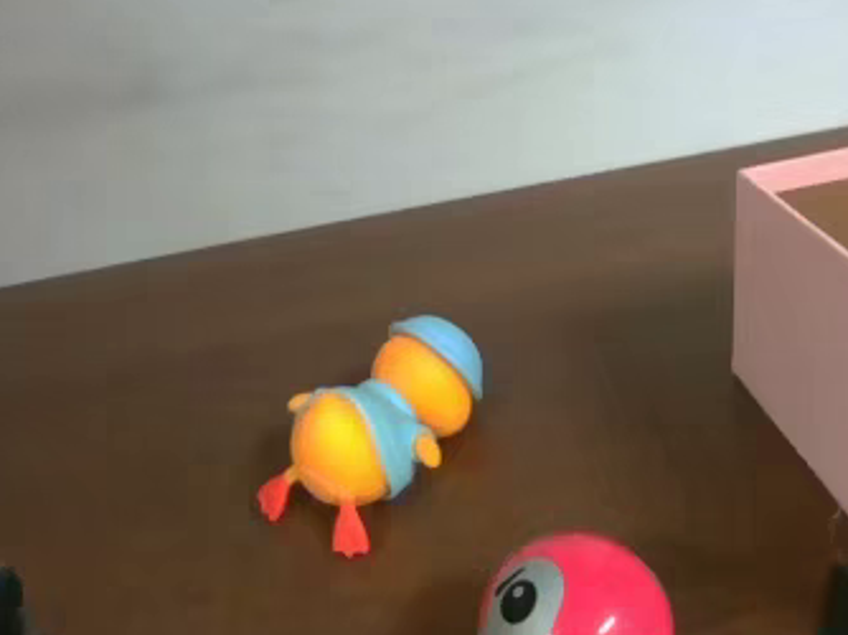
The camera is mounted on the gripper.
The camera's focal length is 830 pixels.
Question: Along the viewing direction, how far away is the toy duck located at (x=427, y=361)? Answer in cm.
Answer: Close to 37.3 cm.

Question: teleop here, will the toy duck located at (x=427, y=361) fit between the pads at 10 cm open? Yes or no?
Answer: Yes.

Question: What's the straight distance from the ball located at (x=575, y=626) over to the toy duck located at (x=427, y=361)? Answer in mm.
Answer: Roughly 166 mm.

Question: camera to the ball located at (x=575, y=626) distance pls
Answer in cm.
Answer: 22.5 cm from the camera.

